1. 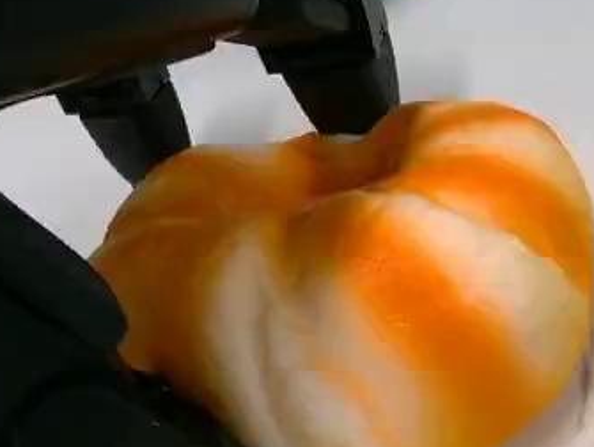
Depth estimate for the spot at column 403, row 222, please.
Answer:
4.1 inches.
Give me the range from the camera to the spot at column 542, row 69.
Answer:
6.8 inches.
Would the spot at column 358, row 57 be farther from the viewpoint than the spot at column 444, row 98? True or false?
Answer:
False.
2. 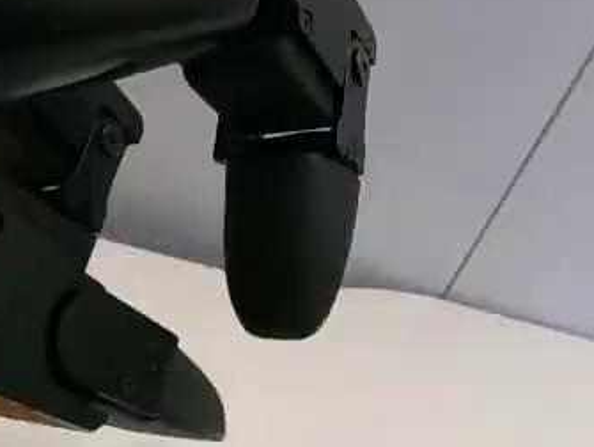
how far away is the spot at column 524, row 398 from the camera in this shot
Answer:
17.2 inches.
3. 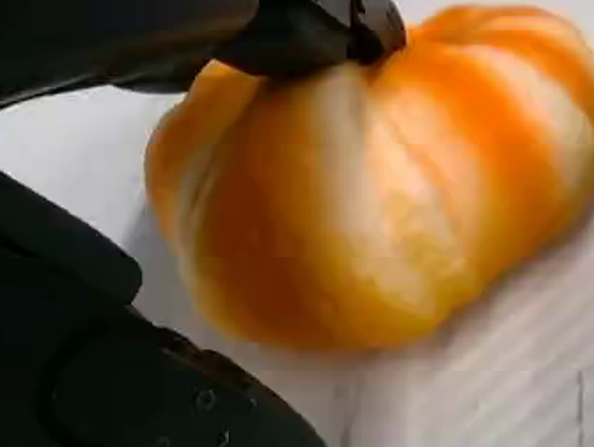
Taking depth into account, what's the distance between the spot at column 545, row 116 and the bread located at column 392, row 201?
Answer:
1.4 inches.
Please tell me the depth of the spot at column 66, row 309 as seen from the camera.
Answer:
3.4 inches.
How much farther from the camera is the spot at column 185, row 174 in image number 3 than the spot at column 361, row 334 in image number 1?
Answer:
1.8 inches.
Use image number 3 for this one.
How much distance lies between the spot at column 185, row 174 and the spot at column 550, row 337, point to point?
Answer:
3.2 inches.
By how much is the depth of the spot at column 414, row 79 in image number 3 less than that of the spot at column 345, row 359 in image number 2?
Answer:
10.6 inches.
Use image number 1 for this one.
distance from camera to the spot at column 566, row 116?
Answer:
6.3 inches.
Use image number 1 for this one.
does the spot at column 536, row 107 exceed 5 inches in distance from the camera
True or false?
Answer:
True.
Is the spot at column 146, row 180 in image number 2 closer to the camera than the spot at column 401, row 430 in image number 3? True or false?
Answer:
False.
